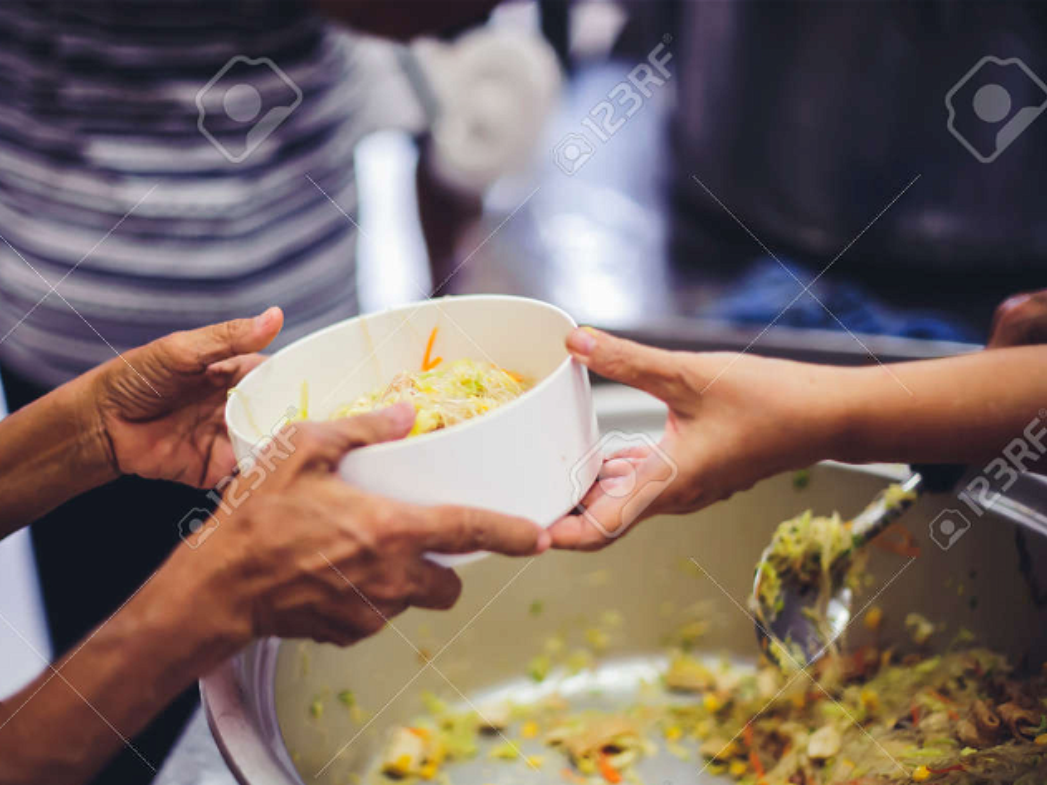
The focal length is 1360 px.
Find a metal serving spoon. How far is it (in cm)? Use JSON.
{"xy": [805, 594], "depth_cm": 67.3}
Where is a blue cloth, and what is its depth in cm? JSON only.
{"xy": [837, 297], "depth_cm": 109.2}
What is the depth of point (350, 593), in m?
0.49
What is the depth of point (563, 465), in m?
0.52
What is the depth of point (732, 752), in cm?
67.0
